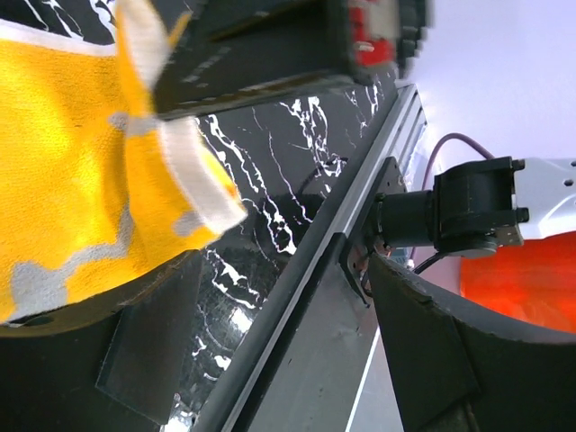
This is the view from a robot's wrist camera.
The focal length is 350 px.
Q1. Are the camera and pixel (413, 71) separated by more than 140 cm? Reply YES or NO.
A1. NO

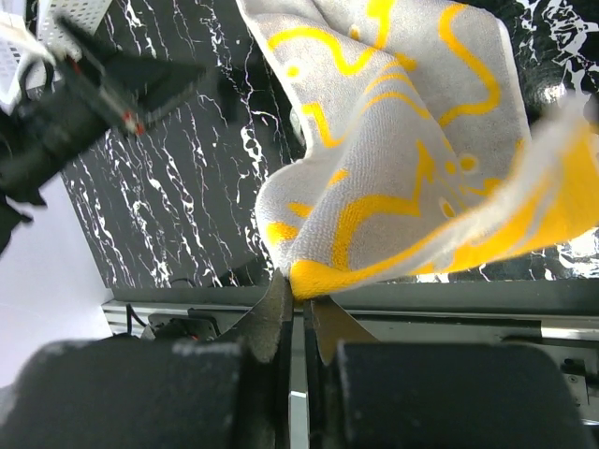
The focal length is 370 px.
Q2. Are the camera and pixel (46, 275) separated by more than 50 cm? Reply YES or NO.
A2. YES

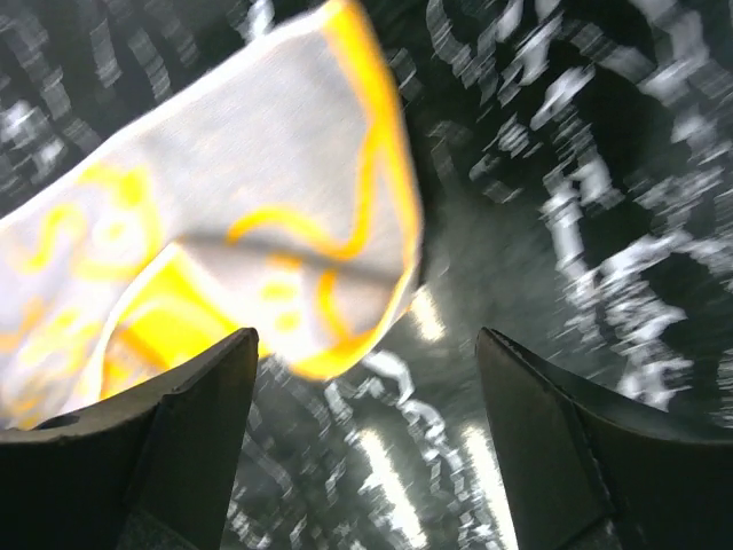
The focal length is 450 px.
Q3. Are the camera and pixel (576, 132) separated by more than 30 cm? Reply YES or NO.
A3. NO

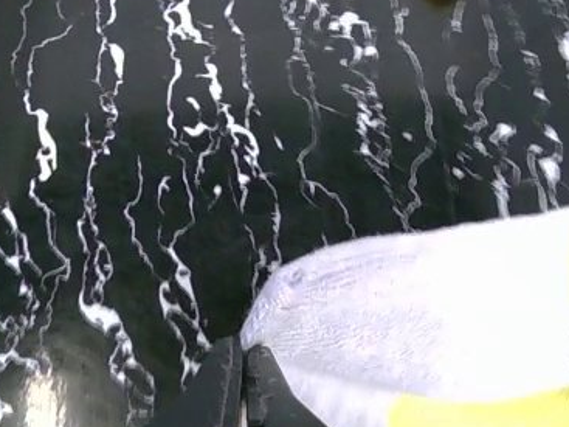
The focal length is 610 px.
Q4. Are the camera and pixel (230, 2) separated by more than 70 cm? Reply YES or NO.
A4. NO

